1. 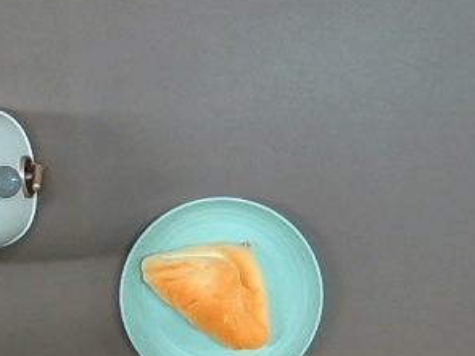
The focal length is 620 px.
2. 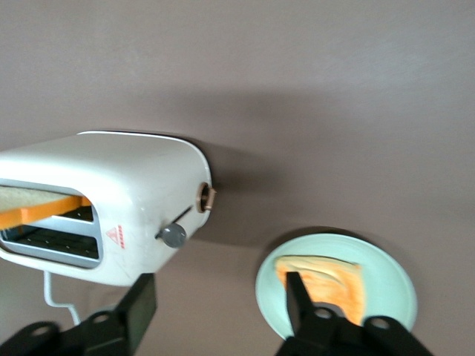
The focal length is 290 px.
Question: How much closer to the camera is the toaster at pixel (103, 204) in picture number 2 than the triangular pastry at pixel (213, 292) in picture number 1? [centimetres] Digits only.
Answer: 33.0

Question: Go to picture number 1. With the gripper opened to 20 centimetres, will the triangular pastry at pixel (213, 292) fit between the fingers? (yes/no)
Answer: Yes.

